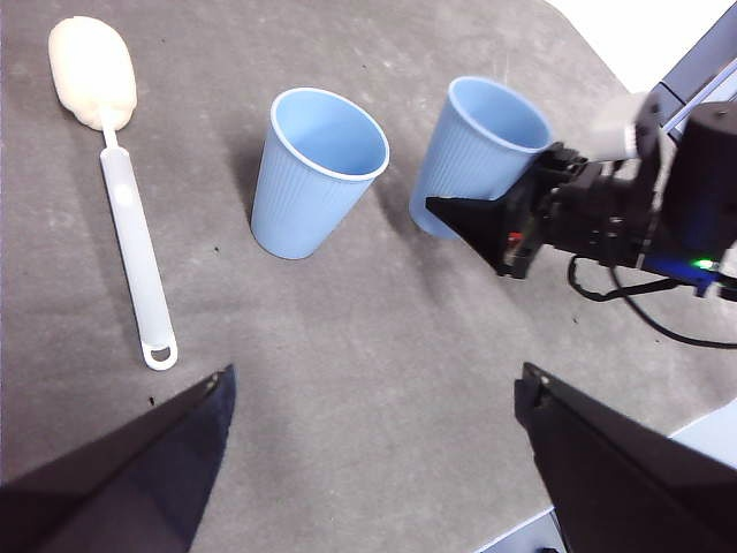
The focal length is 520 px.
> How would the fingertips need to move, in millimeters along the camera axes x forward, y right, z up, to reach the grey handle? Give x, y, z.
(200, -150, 38)
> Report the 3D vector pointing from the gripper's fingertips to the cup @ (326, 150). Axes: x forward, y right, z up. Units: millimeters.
(265, -38, 123)
